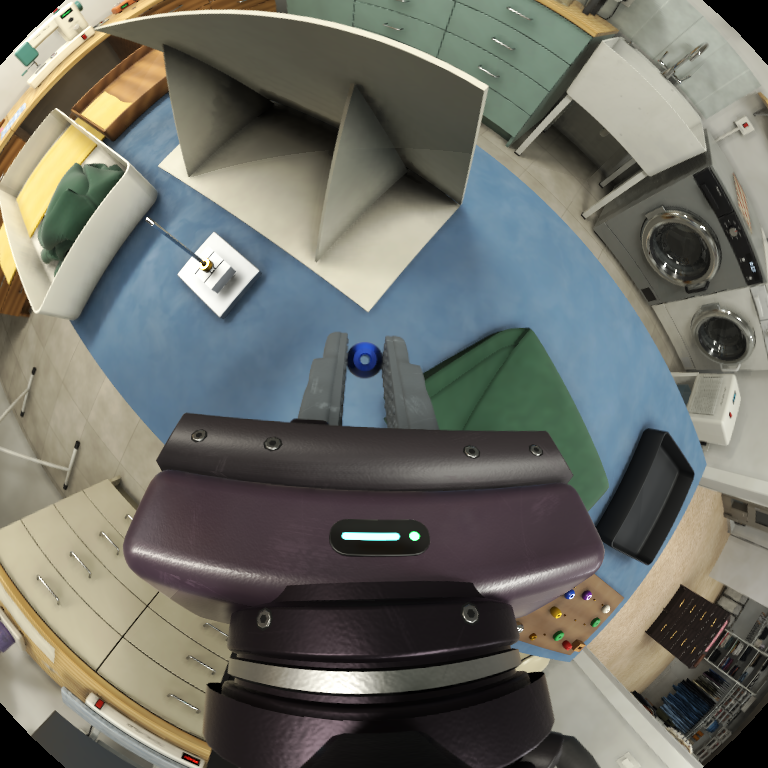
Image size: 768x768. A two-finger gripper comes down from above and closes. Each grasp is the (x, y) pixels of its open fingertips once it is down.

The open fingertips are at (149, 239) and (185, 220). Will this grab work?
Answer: Yes

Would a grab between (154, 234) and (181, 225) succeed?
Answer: Yes

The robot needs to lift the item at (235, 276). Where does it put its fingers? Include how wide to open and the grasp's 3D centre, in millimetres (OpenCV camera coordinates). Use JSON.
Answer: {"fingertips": [[157, 246], [176, 223]], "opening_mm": 25, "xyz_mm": [-182, -126, 184]}

